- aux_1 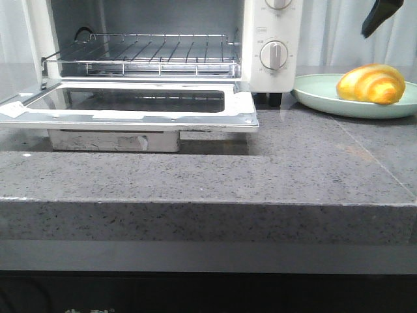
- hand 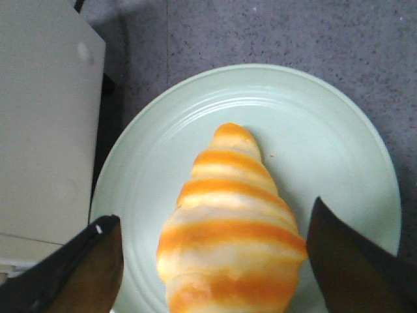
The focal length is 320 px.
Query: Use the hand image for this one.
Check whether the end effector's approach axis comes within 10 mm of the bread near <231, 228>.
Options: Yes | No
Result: No
